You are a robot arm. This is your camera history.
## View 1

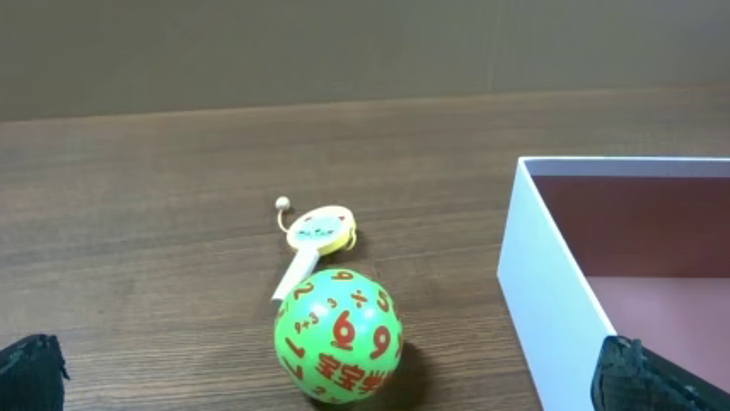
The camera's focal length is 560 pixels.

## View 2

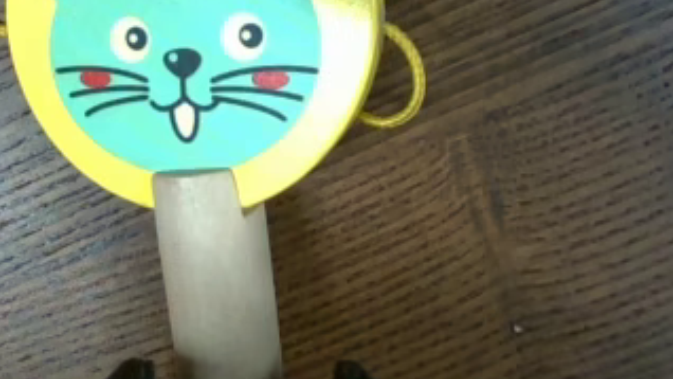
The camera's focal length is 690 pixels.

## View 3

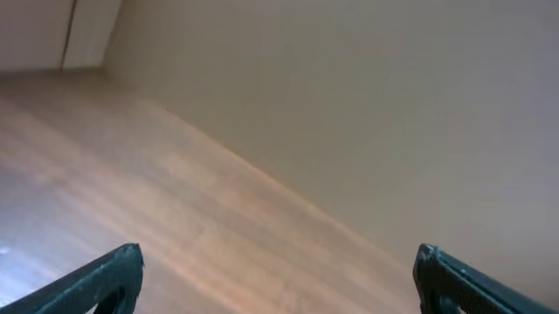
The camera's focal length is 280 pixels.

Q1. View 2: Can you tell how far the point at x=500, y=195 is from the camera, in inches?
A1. 4.4 in from the camera.

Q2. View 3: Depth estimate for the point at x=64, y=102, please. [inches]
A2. The camera is 21.2 in from the point at x=64, y=102.

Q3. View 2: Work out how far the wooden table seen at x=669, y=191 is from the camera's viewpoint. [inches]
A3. Maybe 4.5 in.

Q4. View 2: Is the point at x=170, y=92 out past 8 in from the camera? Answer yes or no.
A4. no

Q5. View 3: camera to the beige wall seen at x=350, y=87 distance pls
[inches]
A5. Somewhere near 24.3 in.

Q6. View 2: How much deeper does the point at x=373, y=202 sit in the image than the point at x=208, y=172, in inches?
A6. The point at x=373, y=202 is 0.8 in farther back.

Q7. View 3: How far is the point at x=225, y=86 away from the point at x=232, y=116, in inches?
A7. I get 2.9 in.

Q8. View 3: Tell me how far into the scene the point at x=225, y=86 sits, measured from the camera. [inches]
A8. 26.5 in, roughly.

